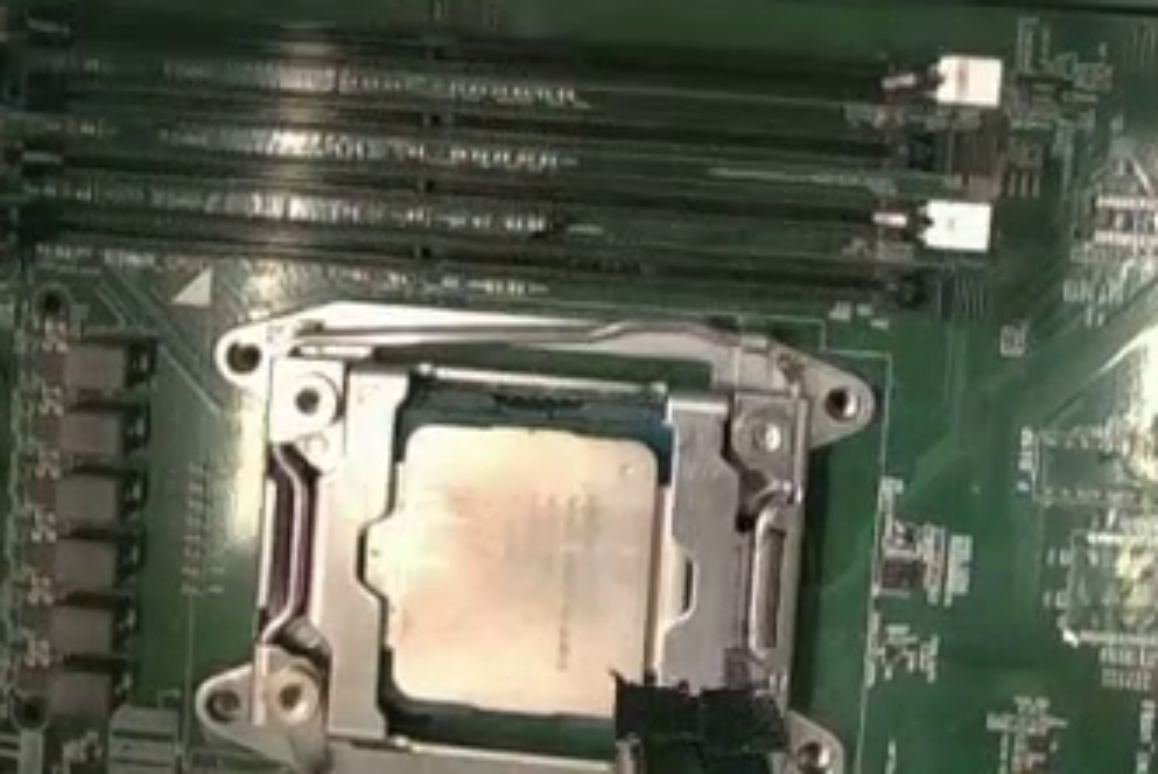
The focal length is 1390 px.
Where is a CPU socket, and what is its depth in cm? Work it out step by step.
Position in the image: (526, 513)
Endpoints: (259, 538), (800, 572)
Span in pixels = sqrt((800 - 259)^2 + (572 - 538)^2) = 542 px
Real span ≈ 8.5 cm
Depth = focal length * real span / span in pixels = 1390 * 8.5 / 542 = 21.8 cm
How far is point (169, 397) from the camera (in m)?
0.223
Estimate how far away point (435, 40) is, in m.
0.219
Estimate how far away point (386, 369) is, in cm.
21.6
